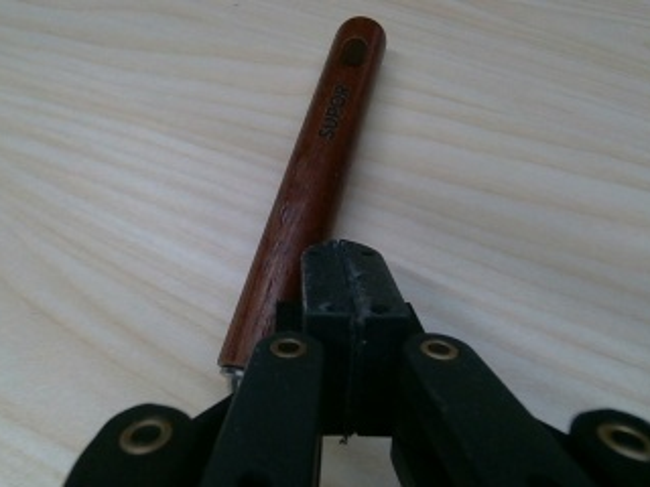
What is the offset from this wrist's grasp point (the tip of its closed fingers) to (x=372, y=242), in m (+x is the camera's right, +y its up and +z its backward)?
(0.013, 0.009, -0.018)

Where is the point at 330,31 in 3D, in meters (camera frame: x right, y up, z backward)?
(0.002, 0.082, -0.170)

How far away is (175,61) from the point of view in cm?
16.1

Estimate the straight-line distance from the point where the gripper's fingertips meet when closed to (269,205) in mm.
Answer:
35

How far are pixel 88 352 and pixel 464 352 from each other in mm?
96

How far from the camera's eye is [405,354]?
0.233 feet

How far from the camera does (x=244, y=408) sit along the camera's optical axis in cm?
5.7

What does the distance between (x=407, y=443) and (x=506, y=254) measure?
0.08 metres

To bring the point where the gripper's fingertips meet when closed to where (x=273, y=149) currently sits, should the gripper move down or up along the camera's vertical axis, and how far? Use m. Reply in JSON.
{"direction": "up", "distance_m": 0.040}

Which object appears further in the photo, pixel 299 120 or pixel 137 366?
pixel 299 120

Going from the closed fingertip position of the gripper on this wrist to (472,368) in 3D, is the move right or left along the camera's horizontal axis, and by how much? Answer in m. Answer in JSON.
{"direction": "right", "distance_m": 0.021}

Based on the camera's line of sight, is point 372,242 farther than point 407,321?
Yes

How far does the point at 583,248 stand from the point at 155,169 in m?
0.13

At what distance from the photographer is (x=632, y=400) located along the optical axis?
0.375ft

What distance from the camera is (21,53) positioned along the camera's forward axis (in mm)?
162

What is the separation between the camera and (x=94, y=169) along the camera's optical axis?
139 mm

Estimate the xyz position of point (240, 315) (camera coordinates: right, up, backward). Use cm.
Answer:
(-1.8, -1.6, -9.5)

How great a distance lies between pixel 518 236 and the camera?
133 mm

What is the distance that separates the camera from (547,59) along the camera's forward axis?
6.51 inches

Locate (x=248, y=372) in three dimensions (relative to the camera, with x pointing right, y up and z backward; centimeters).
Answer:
(-1.1, -1.9, -6.4)

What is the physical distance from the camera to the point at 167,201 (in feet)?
0.44

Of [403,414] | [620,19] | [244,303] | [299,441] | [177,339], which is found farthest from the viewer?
[620,19]

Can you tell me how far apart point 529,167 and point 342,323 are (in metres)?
0.10

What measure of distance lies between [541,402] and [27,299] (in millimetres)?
141

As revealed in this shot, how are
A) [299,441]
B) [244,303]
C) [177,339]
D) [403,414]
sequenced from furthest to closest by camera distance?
[177,339] → [244,303] → [403,414] → [299,441]

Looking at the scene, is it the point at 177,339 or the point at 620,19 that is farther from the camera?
the point at 620,19
